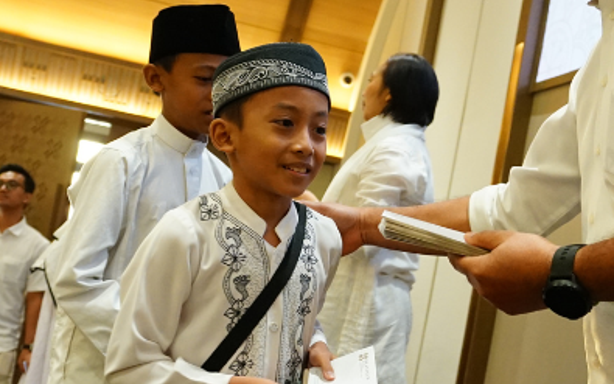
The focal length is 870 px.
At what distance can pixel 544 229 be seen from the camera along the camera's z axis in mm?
1339

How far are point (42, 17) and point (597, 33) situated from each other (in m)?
6.05

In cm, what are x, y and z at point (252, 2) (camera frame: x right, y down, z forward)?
(-45, -165, 780)

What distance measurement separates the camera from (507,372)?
346cm

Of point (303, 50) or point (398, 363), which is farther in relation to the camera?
point (398, 363)

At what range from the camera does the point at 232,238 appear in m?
1.57

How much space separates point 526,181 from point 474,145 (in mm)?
3108

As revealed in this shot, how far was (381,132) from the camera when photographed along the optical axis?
3.08 m

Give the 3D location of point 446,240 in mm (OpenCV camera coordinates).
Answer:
(167, 57, 1025)

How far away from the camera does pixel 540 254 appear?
91cm

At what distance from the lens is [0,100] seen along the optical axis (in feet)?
26.3

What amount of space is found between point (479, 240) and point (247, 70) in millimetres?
728

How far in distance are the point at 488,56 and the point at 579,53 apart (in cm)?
113

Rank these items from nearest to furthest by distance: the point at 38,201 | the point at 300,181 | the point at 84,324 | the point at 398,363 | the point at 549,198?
the point at 549,198
the point at 300,181
the point at 84,324
the point at 398,363
the point at 38,201

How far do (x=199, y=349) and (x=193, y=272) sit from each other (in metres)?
0.13

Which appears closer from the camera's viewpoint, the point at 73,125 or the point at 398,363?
the point at 398,363

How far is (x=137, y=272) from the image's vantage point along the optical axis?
1.52m

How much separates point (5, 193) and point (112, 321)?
372cm

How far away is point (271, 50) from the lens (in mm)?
1639

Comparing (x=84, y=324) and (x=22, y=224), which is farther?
(x=22, y=224)

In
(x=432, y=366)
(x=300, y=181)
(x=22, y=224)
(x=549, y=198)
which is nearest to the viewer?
(x=549, y=198)

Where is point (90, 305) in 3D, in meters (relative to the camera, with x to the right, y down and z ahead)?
(-0.45, 0.24, 1.92)

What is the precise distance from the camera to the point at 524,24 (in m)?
3.82
